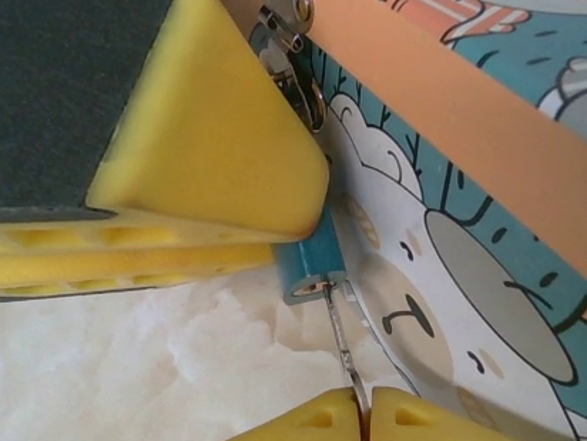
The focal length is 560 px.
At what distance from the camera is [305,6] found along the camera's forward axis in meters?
0.091

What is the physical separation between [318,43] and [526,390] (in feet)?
0.204

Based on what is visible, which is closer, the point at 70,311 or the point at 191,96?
the point at 191,96

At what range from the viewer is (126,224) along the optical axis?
0.075 meters

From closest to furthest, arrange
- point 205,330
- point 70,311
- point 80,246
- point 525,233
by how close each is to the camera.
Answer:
point 525,233 → point 80,246 → point 205,330 → point 70,311

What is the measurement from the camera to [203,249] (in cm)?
11.3

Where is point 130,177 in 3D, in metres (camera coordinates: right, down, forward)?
(-0.019, -0.005, 0.069)

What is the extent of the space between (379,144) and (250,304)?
0.383 feet

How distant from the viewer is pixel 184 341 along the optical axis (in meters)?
0.196

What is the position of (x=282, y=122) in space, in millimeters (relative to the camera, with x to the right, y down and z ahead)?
(-1, -15, 87)

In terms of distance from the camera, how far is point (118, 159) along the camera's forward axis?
2.72 inches

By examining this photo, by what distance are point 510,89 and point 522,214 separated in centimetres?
1.5

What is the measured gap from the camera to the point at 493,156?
64 mm

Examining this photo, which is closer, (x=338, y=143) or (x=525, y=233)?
(x=525, y=233)

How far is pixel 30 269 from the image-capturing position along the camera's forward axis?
11.0 cm

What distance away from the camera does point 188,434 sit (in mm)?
177

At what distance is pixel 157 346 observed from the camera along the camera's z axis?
0.198 m

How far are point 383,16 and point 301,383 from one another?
0.127m

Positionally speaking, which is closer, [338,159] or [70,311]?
[338,159]

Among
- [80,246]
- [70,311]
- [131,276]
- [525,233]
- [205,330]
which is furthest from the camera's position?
[70,311]

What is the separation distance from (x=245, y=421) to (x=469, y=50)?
0.462 ft

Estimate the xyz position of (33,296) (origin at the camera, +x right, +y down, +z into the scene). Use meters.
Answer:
(-0.055, 0.016, 0.126)

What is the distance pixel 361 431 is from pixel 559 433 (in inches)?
1.06
